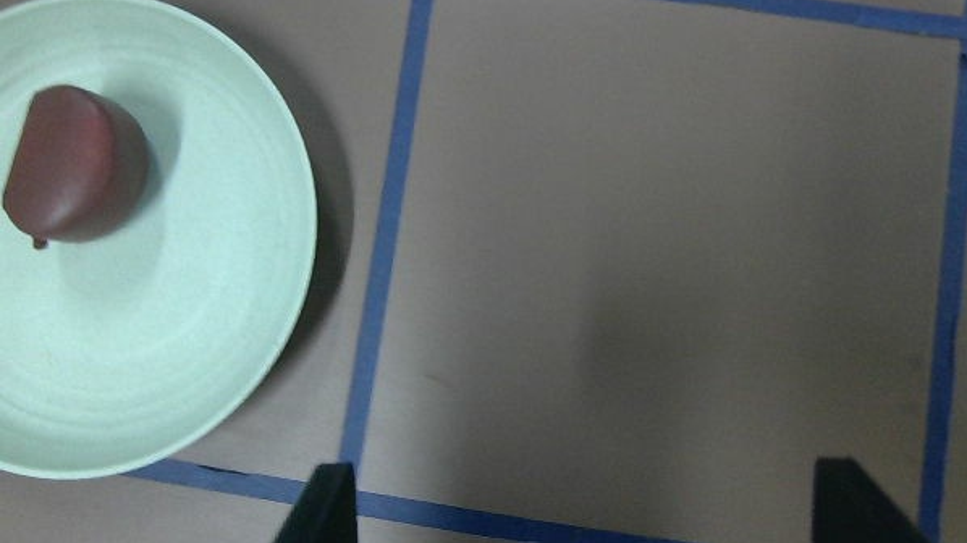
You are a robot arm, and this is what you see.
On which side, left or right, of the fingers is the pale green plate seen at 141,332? left
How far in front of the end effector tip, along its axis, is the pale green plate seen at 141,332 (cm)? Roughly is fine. 16 centimeters
